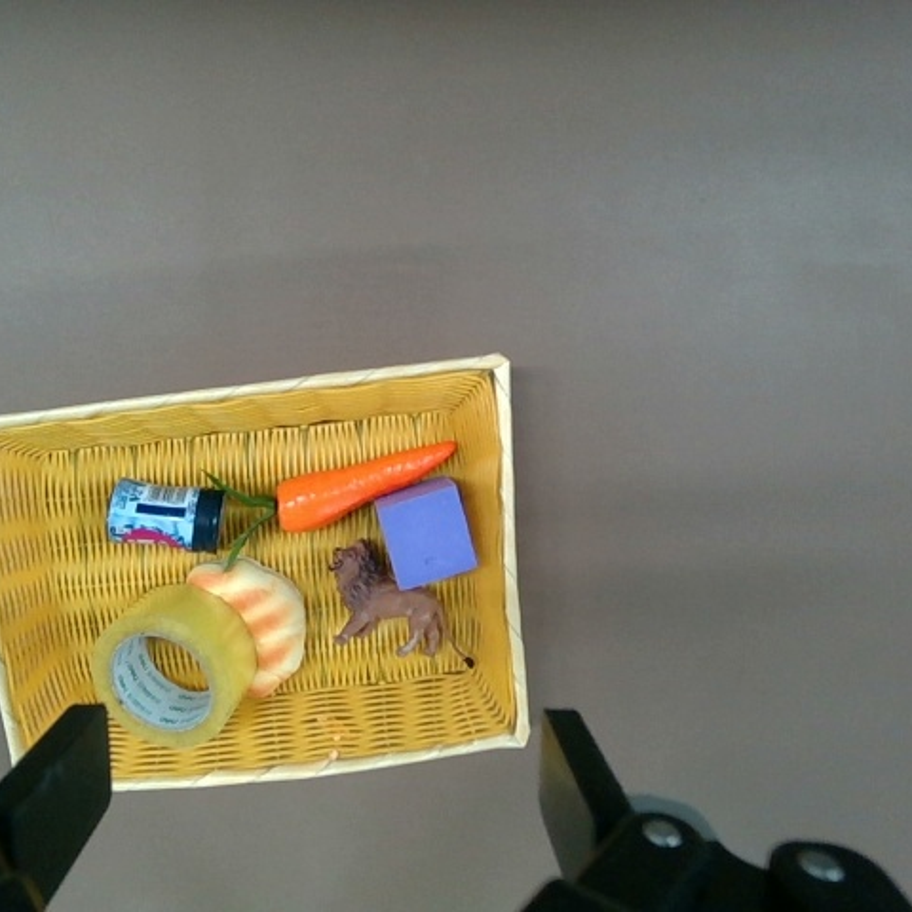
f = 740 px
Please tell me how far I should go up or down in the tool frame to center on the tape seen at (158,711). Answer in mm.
down: 174 millimetres
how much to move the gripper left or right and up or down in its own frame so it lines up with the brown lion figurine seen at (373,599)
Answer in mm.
right: 9 millimetres, down: 91 millimetres
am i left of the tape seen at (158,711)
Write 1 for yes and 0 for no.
0
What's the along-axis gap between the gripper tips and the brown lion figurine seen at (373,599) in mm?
approx. 381 millimetres
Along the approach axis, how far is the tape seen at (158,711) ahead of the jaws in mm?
approx. 370 millimetres
